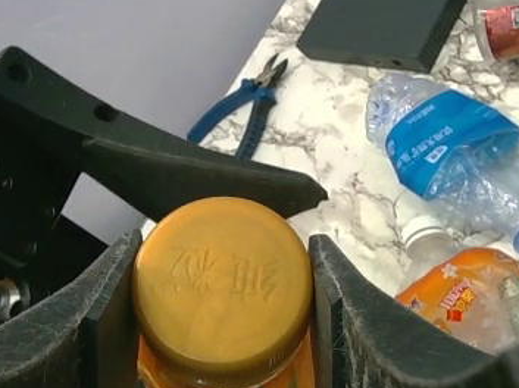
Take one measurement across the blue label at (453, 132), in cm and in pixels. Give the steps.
True span ≈ 8.5 cm
Edges: (394, 166), (495, 109)
Span in pixels = sqrt((495 - 394)^2 + (166 - 109)^2) = 116 px
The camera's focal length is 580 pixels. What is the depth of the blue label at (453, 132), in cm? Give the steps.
Distance = focal length * true span / span in pixels = 580 * 8.5 / 116 = 42.5 cm
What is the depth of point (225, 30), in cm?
72.8
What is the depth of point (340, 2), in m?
0.592
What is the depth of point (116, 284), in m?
0.111
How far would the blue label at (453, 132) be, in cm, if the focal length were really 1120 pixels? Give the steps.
Distance = focal length * true span / span in pixels = 1120 * 8.5 / 116 = 82.1 cm
